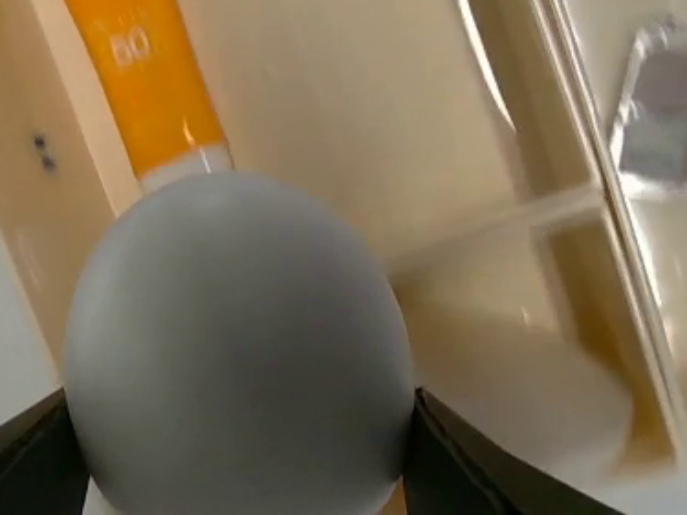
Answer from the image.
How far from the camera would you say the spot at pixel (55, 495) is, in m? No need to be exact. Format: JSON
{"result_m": 0.11}
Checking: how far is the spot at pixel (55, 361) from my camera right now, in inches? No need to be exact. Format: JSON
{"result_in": 8}
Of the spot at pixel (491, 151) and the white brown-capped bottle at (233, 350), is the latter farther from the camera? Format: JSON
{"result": false}
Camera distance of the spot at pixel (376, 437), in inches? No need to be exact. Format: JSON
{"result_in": 5}
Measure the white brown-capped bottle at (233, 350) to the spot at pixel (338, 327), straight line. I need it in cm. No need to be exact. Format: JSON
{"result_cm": 2}
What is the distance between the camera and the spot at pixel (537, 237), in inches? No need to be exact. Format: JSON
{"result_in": 10}
